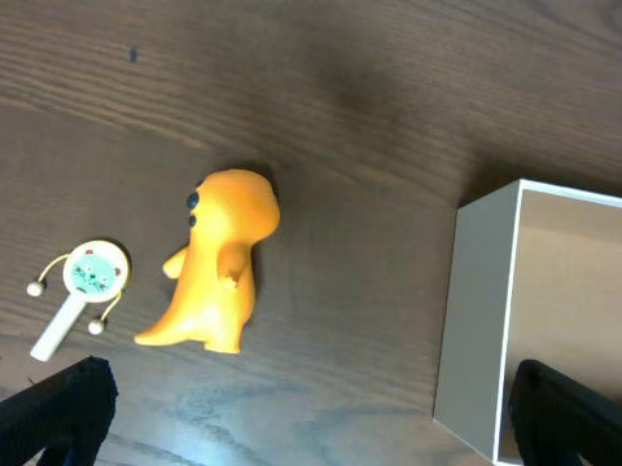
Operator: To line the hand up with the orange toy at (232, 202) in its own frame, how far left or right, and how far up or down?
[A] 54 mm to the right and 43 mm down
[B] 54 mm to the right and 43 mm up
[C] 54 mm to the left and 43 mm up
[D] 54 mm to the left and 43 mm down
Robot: D
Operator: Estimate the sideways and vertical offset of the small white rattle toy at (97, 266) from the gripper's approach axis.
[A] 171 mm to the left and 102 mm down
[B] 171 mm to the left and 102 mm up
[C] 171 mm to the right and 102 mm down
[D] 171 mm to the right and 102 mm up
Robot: A
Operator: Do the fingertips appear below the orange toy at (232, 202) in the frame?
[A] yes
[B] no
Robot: A
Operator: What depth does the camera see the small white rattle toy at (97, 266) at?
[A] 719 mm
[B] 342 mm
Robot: B
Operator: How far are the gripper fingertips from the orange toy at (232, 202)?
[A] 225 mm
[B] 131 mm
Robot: A
